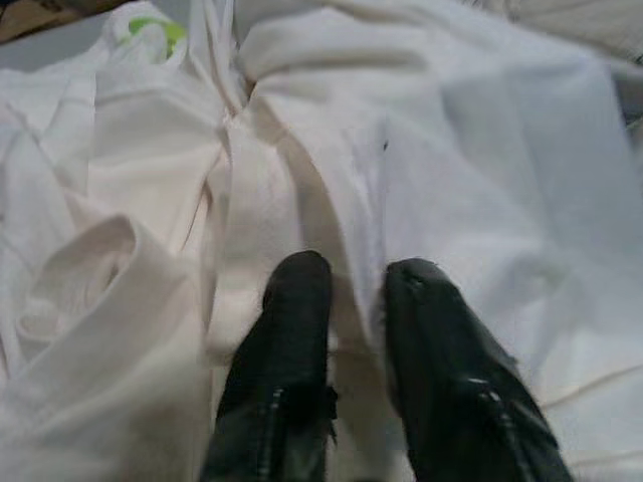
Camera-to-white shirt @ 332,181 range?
around 0.099 m
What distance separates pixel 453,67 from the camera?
around 0.144 m
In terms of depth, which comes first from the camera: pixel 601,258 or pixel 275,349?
pixel 275,349
